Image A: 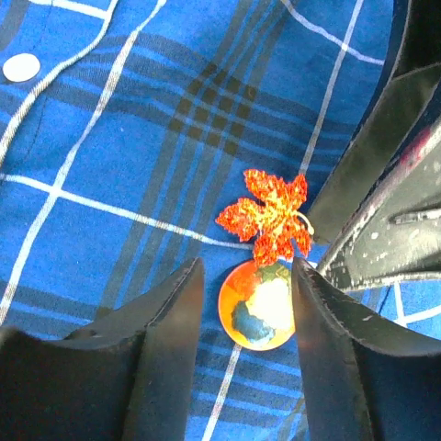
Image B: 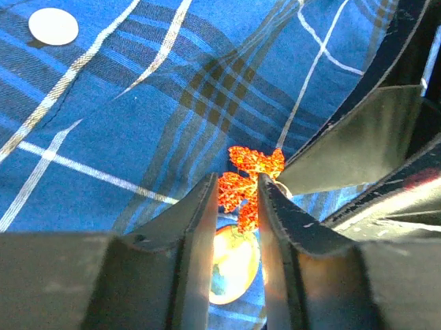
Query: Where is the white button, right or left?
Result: left
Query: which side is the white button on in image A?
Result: left
